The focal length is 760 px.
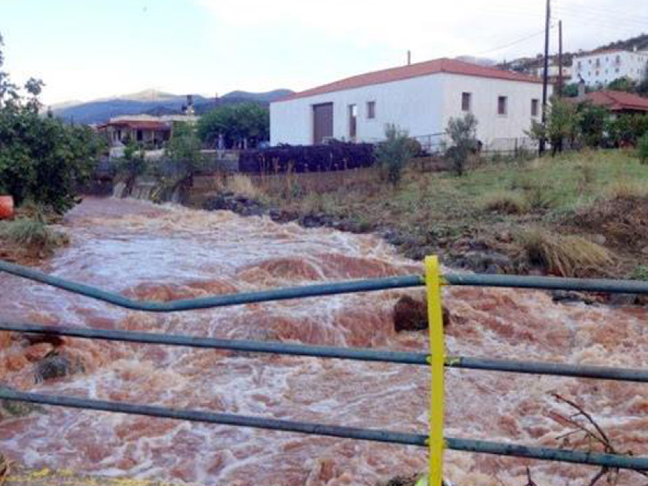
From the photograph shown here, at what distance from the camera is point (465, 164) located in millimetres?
27440

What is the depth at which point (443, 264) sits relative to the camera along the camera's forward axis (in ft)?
46.3

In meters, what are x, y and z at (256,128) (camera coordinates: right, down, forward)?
(-5.37, -9.11, 60.25)

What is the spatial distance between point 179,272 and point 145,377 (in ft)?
16.4

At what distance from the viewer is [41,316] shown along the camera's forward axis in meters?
10.1

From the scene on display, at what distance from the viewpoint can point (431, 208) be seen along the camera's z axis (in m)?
19.1

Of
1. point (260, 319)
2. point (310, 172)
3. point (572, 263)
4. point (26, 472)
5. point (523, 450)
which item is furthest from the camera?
point (310, 172)

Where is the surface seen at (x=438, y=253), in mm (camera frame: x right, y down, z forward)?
(2227, 209, 14805)

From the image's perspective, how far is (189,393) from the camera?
7818 millimetres

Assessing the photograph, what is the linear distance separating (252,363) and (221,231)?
10500 mm

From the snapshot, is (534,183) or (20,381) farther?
(534,183)

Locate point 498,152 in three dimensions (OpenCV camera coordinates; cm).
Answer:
(744, -388, 3267)

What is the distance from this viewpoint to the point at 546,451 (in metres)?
2.37

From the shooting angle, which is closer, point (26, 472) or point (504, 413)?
point (26, 472)

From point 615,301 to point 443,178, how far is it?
1402 cm

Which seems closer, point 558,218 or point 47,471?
point 47,471

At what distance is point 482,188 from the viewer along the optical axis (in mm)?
22111

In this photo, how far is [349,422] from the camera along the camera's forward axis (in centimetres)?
702

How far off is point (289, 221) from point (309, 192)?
398 centimetres

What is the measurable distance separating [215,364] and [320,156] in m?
19.0

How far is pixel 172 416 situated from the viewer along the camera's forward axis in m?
2.70

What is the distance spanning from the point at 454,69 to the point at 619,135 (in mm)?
9621

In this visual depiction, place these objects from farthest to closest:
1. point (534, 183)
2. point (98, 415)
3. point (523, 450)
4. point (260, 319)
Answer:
point (534, 183) → point (260, 319) → point (98, 415) → point (523, 450)
